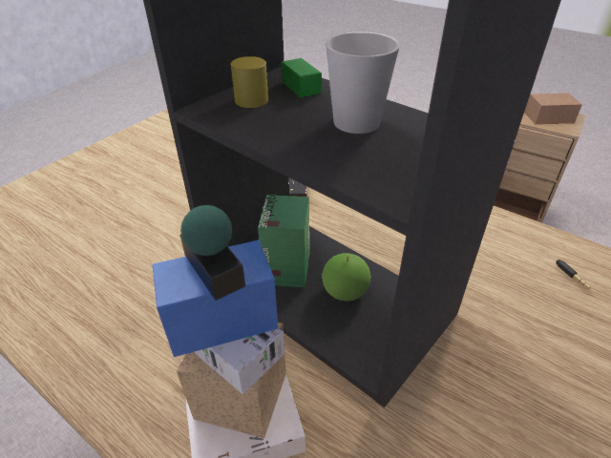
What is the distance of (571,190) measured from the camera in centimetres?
216.9

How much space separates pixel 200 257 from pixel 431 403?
0.36m

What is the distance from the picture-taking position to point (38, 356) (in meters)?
0.61

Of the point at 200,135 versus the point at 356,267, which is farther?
the point at 356,267

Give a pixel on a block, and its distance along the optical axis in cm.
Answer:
(301, 77), 53.9 cm

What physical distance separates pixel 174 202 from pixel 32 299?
28.9cm

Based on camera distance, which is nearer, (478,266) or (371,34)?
(371,34)

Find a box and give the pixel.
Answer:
[218,271]

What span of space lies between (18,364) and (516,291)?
713mm

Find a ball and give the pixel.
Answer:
[206,230]

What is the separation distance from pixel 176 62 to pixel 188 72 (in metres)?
0.02

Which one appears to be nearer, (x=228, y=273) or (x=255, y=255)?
(x=228, y=273)

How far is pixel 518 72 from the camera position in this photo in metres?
0.38

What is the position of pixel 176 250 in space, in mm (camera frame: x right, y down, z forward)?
(-219, 36, 765)

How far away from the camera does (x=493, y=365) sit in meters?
0.59

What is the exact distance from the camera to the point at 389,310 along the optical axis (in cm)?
64.7

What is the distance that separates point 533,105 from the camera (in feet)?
5.50

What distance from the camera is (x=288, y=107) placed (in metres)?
0.54

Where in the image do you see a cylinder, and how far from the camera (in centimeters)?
(249, 81), 51.4 centimeters

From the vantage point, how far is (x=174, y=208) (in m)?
0.85

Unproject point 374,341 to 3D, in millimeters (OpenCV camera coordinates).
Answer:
(93, 151, 608)
